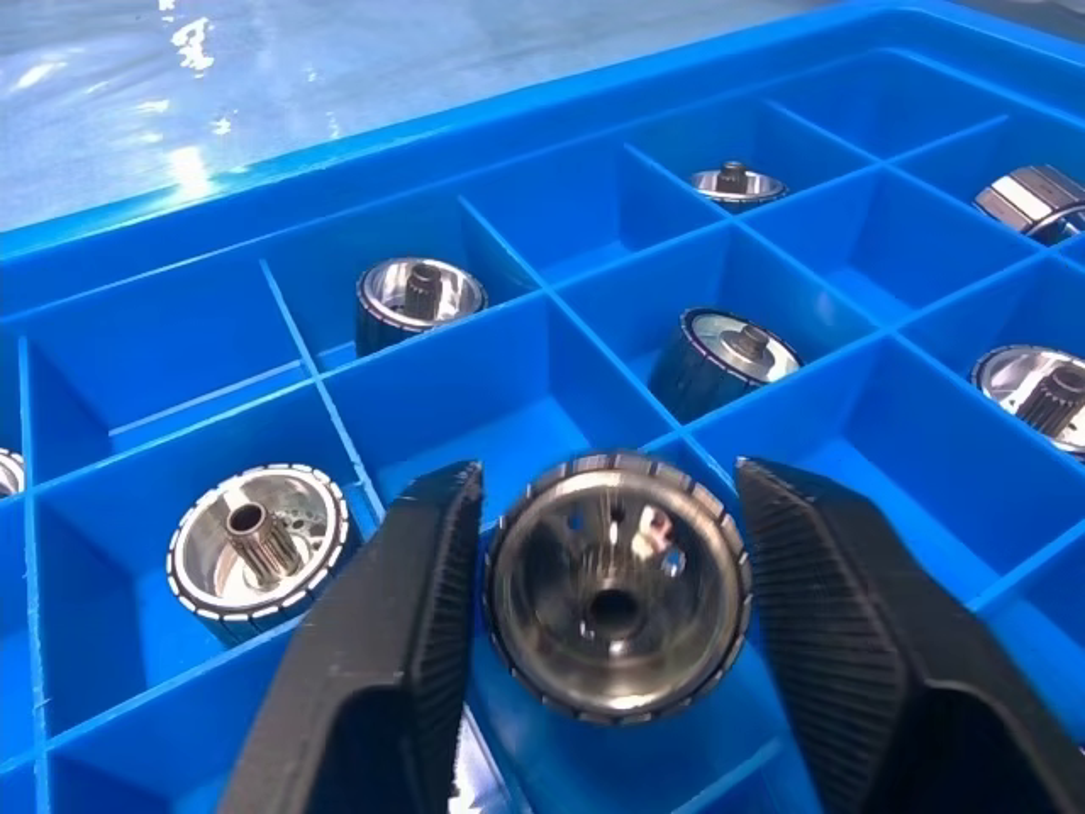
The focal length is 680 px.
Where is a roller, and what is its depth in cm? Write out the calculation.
Position in the image: (614, 584)
Opposite edges: (617, 451), (617, 723)
Size in the image = 723 - 451 = 272 px
Physical size ~ 3.8 cm
Depth = focal length * physical size / size in the image = 680 * 3.8 / 272 = 9.5 cm
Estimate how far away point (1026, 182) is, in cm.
17.6
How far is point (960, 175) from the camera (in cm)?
19.2
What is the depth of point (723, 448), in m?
0.137
